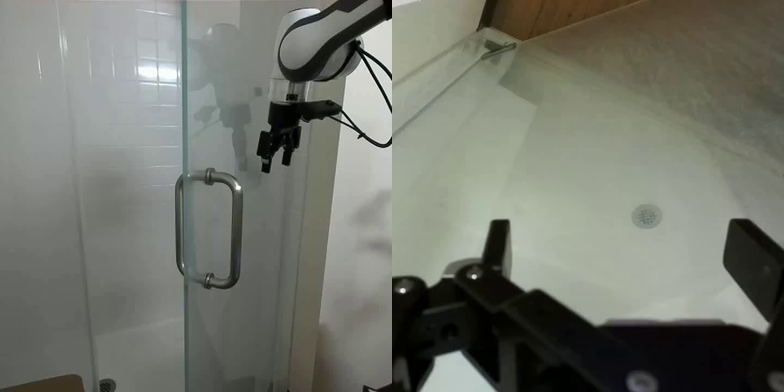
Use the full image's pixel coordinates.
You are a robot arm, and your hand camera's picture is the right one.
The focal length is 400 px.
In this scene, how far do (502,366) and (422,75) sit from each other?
760mm

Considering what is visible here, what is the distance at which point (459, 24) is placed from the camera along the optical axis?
0.854 meters

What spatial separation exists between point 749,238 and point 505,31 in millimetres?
1116

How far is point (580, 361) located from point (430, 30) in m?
0.751

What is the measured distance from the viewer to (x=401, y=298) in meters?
0.098

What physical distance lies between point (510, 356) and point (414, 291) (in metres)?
0.031

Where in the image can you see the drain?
(647, 215)

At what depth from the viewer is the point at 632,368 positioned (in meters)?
0.073

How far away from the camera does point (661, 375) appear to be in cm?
7.3

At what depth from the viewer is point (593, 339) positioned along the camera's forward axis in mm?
84

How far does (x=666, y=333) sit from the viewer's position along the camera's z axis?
98 millimetres

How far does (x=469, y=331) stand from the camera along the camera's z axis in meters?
0.113

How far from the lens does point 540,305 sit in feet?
0.306

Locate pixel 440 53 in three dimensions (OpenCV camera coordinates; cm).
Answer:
(-30.6, -29.7, 80.5)

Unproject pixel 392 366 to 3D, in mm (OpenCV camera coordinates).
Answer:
(-40, 35, 78)
